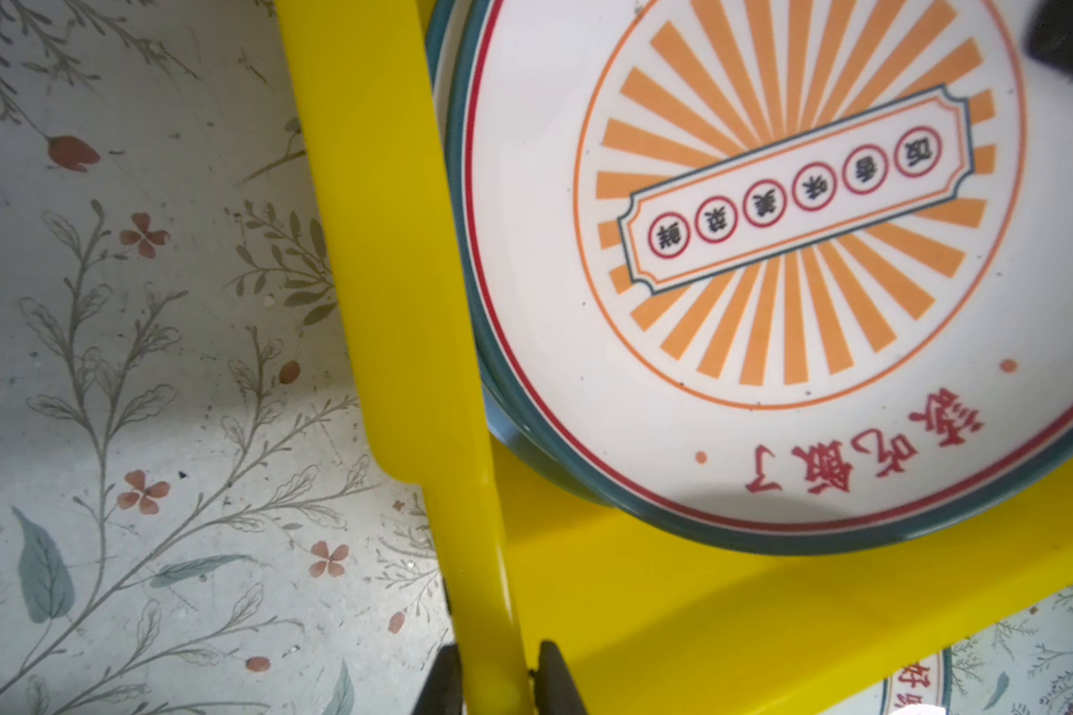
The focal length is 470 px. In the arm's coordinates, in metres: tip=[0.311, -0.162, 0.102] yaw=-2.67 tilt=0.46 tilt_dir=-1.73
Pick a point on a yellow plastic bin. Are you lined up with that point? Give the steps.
Yellow plastic bin: at (710, 643)
Where the gripper would land: (491, 673)
Gap right in the picture ≈ 0.063 m
Gap up in the picture ≈ -0.011 m, ignoring height (the point only appears above the landing spot because of the viewpoint)
Picture right, in the arm's axes = (cos(yaw), sin(yaw)) = (cos(-2.67), sin(-2.67)) = (-0.891, -0.454)
Picture up, in the arm's axes = (-sin(yaw), cos(yaw)) = (0.454, -0.891)
Move = gap right × picture right + gap up × picture up = 0.063 × (-0.891, -0.454) + (-0.011) × (0.454, -0.891) = (-0.061, -0.019) m
Goal = tip + move = (0.311, -0.162) + (-0.061, -0.019) = (0.250, -0.181) m
Length of the move = √((-0.061)² + (-0.019)²) = 0.064 m
Lined up (within 0.02 m)? 0.064 ≥ 0.02, so no
